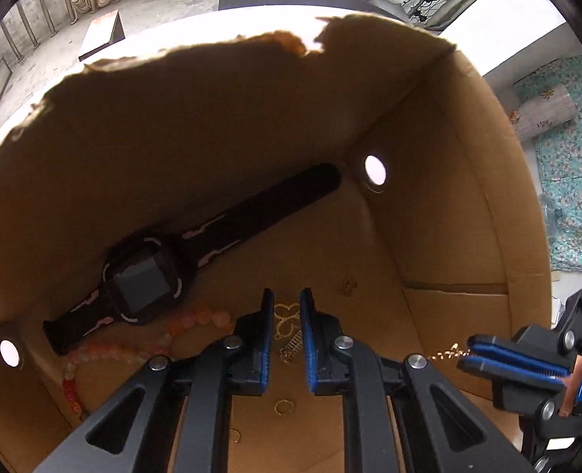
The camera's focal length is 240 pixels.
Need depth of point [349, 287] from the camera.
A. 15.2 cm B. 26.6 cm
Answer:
A. 15.2 cm
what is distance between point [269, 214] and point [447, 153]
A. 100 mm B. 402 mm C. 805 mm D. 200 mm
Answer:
A. 100 mm
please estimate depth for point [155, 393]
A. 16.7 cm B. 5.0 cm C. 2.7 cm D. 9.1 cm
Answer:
B. 5.0 cm
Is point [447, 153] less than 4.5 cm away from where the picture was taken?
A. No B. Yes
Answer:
A. No
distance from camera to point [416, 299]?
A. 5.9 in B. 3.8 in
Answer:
A. 5.9 in
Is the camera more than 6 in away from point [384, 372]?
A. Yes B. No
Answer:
B. No
